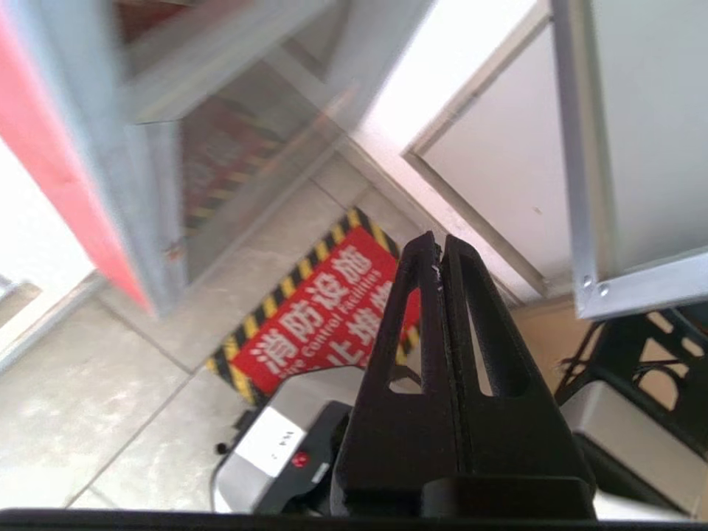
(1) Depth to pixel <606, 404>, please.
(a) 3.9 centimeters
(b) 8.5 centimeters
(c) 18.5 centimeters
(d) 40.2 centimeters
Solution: (d)
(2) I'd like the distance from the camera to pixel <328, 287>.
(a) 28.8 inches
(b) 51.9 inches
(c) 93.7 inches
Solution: (b)
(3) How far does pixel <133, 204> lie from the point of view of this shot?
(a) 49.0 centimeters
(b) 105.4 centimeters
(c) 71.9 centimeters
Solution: (a)
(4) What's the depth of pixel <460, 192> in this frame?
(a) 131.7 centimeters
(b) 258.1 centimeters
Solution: (a)
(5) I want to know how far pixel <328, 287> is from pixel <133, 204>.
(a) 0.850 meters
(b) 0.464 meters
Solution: (a)
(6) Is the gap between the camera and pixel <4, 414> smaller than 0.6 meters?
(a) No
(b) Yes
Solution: (a)
